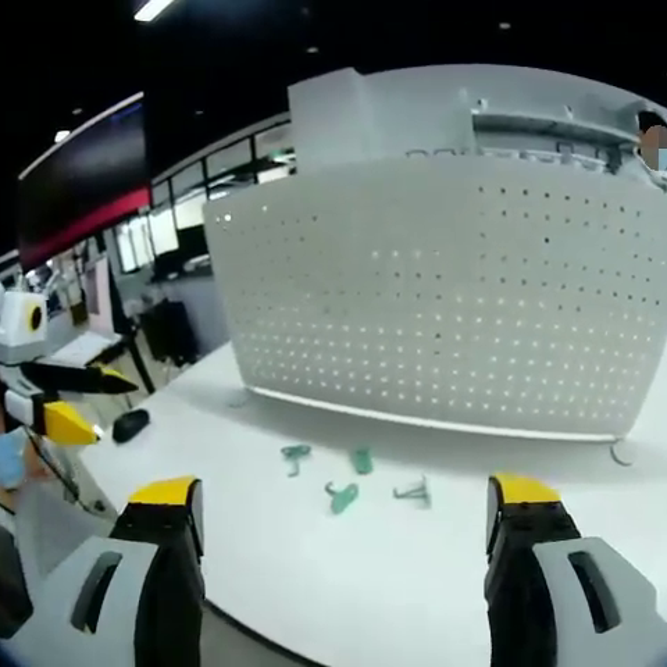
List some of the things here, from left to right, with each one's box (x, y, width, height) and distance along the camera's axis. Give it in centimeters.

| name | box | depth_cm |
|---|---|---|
| black computer mouse | [113, 409, 37, 34] | 45.2 |
| black office chair | [140, 300, 60, 67] | 236.3 |
| green plastic hook | [281, 445, 30, 32] | 40.4 |
| green plastic hook | [325, 482, 34, 34] | 31.5 |
| green plastic hook | [350, 447, 24, 28] | 37.8 |
| green plastic hook | [393, 477, 38, 32] | 32.2 |

